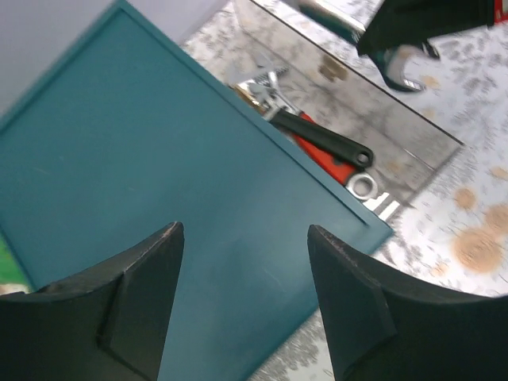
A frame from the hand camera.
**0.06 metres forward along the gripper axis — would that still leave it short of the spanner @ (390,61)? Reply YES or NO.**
YES.

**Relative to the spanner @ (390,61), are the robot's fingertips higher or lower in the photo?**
Lower.

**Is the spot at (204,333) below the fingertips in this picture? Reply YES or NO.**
YES.

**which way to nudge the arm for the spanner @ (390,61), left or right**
Right.

